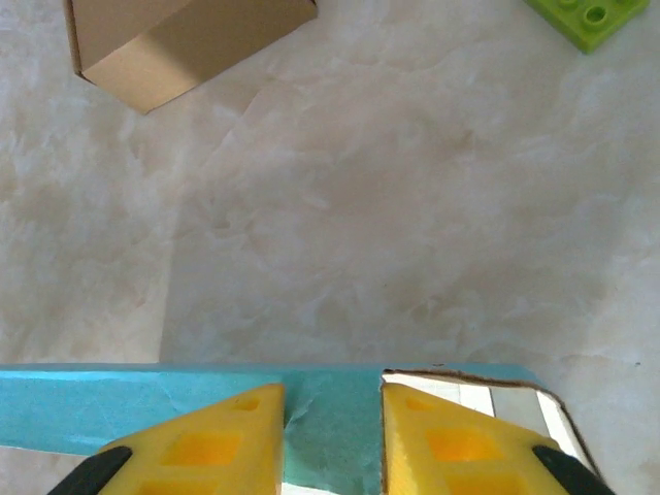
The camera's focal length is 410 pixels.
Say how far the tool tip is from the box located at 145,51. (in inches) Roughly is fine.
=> about 10 inches
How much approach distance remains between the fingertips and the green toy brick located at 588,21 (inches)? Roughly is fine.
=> about 5 inches
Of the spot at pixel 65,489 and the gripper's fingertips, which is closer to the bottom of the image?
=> the spot at pixel 65,489
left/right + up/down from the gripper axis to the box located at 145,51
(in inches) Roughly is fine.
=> 4 inches to the left; 3 inches up
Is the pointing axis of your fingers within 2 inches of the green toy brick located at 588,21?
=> no
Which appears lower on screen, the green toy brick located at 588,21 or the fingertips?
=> the fingertips
